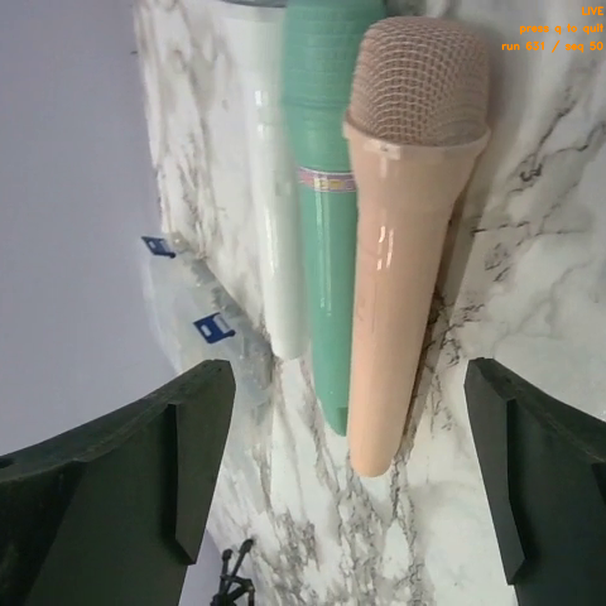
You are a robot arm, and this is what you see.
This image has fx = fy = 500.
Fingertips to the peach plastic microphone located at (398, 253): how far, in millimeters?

Measured from the fingertips, the peach plastic microphone located at (398, 253) is 59 millimetres away.

